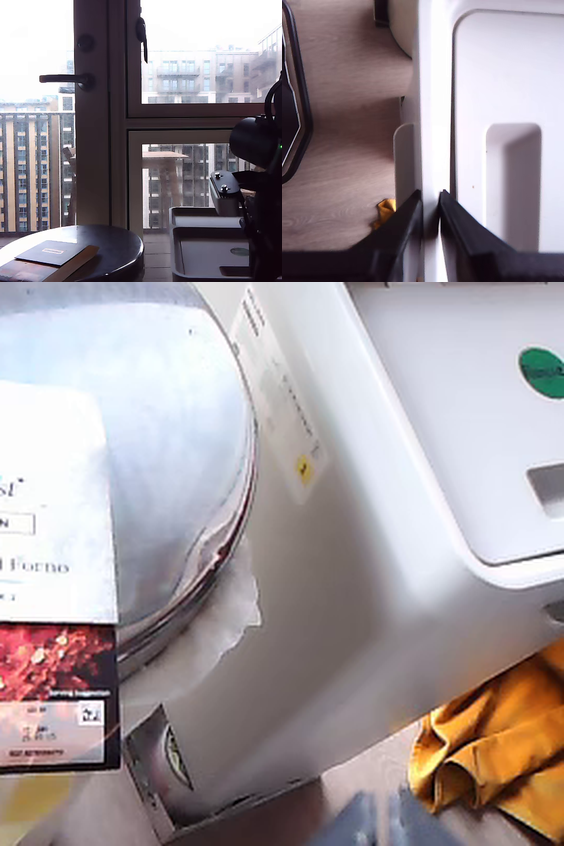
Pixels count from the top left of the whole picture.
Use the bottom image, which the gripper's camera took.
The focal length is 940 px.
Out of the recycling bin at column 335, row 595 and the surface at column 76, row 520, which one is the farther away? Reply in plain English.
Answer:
Between the recycling bin at column 335, row 595 and the surface at column 76, row 520, the greater distance from the camera belongs to the recycling bin at column 335, row 595.
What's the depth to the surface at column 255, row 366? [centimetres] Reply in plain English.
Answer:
From the lens, the surface at column 255, row 366 is about 57.9 centimetres away.
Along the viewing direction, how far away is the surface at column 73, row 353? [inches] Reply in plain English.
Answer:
The camera is separated from the surface at column 73, row 353 by 16.9 inches.
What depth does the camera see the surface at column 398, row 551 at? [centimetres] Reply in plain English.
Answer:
The surface at column 398, row 551 appears at a camera distance of 45.4 centimetres.
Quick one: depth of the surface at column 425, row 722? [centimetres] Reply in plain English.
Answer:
The surface at column 425, row 722 lies at roughly 119.3 centimetres from the camera.
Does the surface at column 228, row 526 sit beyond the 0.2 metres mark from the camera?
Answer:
Yes.
